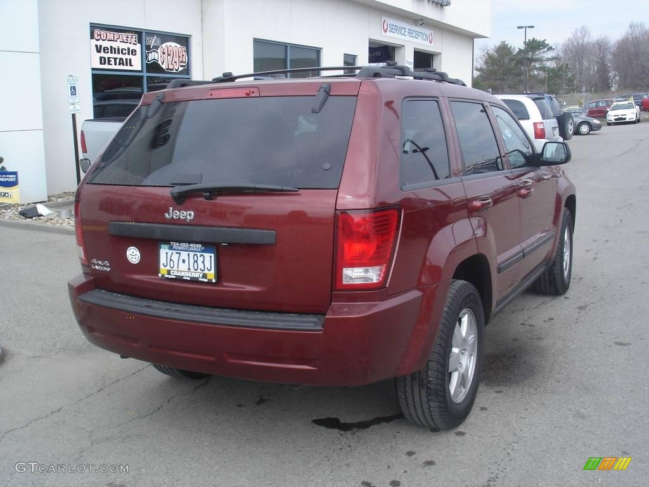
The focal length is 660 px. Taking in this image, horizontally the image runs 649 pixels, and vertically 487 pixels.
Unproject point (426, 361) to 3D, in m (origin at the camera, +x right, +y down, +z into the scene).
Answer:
(0.51, 0.59, 3.31)

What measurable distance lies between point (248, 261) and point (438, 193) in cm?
109

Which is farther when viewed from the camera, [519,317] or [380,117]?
[519,317]

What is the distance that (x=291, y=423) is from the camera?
385cm

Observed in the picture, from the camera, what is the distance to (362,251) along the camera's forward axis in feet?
9.84

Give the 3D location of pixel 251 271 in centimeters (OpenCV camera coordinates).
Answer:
(-35, 14, 315)

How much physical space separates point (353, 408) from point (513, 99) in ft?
45.3

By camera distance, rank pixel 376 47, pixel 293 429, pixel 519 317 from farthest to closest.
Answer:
1. pixel 376 47
2. pixel 519 317
3. pixel 293 429

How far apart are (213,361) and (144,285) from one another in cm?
58

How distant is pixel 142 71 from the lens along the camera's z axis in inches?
534

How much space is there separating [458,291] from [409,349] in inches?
20.9

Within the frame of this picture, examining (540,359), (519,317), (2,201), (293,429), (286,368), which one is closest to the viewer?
(286,368)

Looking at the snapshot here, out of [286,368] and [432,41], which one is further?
[432,41]

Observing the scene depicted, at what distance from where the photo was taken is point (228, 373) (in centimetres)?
325

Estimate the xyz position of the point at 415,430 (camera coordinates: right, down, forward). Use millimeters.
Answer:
(517, 1061, 3736)

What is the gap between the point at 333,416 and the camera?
392 cm

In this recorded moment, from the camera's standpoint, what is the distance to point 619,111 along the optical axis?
4050 cm

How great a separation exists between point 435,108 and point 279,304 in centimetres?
156

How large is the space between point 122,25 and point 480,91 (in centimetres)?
1014

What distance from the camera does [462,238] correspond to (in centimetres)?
363

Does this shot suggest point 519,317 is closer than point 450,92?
No

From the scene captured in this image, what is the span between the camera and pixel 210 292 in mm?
3248

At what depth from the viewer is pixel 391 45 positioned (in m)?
21.9
